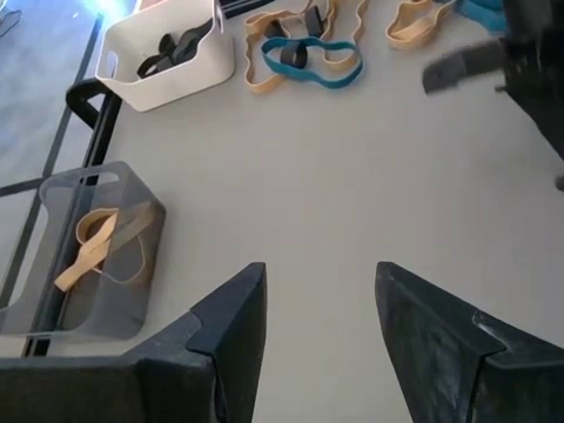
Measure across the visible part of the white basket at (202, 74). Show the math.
Real size: about 20.3 cm
Edges: (98, 77), (223, 29)
Size in pixels = sqrt((223 - 98)^2 + (77 - 29)^2) = 134 px
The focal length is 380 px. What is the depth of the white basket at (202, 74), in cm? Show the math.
Depth = focal length * real size / size in pixels = 380 * 20.3 / 134 = 57.6 cm
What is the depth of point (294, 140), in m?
0.47
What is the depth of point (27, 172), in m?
2.12
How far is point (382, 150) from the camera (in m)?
0.42
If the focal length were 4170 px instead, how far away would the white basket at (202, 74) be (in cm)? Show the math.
Depth = focal length * real size / size in pixels = 4170 * 20.3 / 134 = 631.7 cm
